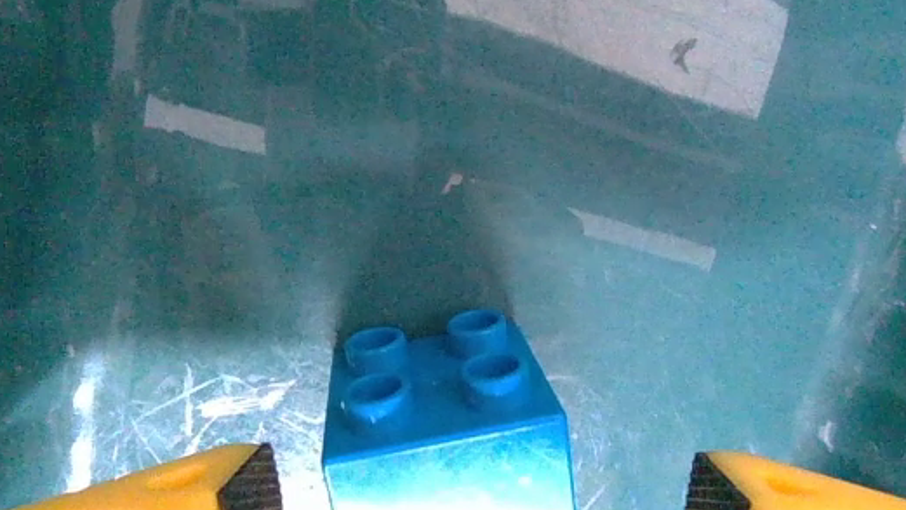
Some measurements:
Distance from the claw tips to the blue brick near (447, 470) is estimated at 10 millimetres.
